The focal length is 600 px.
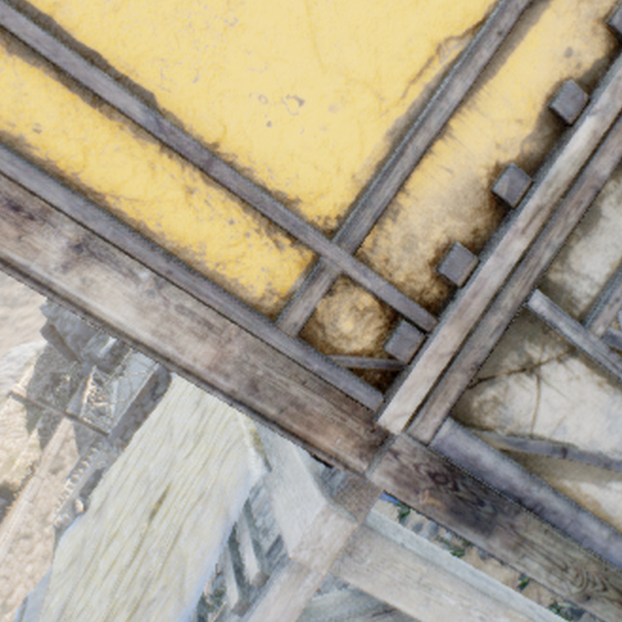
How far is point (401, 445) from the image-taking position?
253 cm

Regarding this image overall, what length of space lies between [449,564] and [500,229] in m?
1.67

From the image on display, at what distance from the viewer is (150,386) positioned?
22754 mm

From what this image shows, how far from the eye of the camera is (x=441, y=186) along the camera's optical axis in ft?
7.79

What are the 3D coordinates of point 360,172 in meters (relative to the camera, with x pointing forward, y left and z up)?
(2.28, -0.19, 0.54)

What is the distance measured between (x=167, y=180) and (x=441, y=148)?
107 centimetres

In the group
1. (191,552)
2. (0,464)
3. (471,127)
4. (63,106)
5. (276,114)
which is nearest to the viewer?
(63,106)

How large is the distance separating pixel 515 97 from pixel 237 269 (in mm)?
1321

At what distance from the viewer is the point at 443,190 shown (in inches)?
93.7

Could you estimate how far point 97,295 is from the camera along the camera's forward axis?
84.8 inches

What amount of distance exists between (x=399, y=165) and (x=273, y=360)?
90 cm

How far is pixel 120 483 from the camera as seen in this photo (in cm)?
509

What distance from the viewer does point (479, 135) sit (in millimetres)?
2362

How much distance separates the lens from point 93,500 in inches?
217

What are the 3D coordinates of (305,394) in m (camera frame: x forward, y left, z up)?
(2.44, 0.02, -0.31)

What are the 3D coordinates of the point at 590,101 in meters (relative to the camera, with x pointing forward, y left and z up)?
(2.40, -1.17, 0.88)

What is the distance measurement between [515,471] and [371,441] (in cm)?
67

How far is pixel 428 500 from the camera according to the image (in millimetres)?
2630

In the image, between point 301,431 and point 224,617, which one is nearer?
point 301,431

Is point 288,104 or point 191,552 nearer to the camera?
point 288,104

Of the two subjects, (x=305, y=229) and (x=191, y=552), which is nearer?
(x=305, y=229)

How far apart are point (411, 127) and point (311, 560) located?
181 centimetres

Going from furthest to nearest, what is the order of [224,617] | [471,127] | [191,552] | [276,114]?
[191,552]
[224,617]
[471,127]
[276,114]
